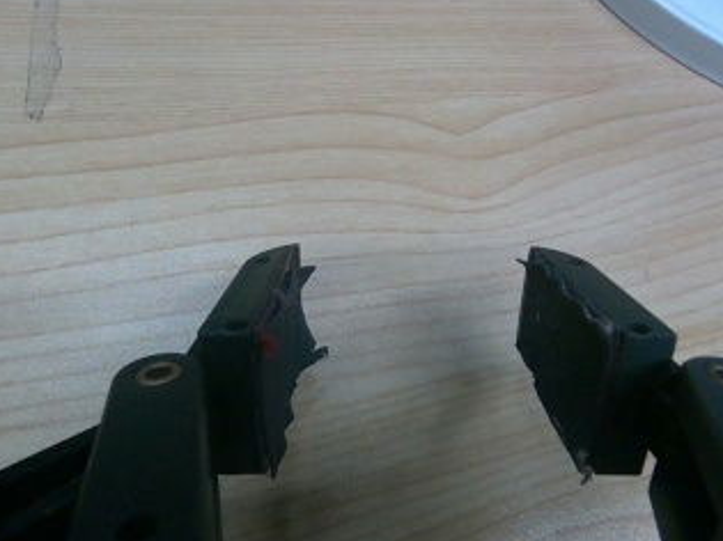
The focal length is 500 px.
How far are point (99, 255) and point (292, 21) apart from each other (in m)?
0.106

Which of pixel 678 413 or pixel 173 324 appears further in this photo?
pixel 173 324

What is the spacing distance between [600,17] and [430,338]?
6.34 inches

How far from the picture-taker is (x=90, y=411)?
108 mm

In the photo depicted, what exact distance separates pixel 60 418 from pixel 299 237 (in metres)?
0.068

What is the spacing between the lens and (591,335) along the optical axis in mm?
73

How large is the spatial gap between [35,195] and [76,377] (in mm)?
52

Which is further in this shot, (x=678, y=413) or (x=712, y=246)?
(x=712, y=246)

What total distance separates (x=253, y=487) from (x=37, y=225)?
0.085m

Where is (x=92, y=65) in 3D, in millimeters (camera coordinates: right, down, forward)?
(-83, -64, 154)

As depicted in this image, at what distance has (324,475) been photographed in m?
0.107

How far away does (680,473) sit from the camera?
6.4cm

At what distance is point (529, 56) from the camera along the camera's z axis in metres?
0.181

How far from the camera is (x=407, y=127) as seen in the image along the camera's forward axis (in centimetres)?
15.7

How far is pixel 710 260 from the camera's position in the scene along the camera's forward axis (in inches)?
5.82

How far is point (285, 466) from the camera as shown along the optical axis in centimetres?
10.7

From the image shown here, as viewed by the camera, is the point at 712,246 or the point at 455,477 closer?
the point at 455,477

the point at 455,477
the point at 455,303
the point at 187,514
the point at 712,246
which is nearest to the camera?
the point at 187,514

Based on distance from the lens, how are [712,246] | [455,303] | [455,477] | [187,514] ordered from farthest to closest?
[712,246] > [455,303] > [455,477] > [187,514]

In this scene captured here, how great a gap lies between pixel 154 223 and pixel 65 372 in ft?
0.138

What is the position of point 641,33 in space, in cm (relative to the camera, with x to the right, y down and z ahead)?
(11.1, -9.4, 19.5)

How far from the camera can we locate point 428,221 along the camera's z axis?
0.141 metres

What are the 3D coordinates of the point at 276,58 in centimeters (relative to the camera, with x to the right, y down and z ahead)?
(-2.8, -7.1, 16.5)
